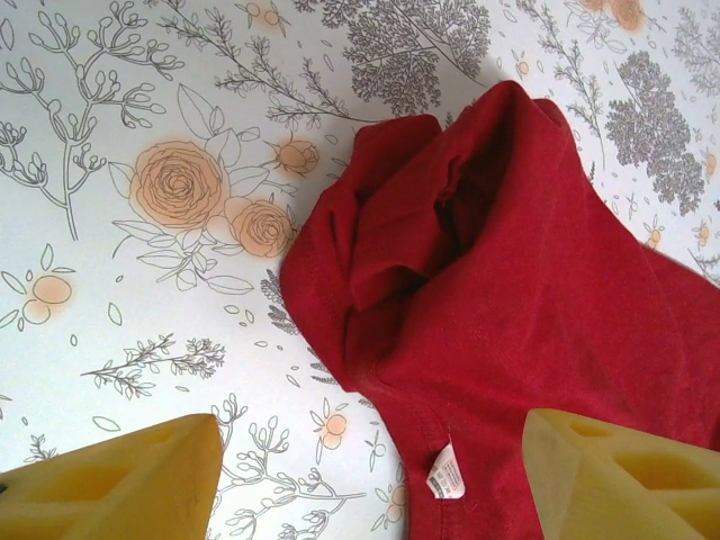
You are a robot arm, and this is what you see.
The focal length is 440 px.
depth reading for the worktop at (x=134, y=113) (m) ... 0.185
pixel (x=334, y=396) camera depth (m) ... 0.220
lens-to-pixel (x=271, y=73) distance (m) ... 0.209
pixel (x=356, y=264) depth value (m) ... 0.196
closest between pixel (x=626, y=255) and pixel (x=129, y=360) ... pixel (x=129, y=360)
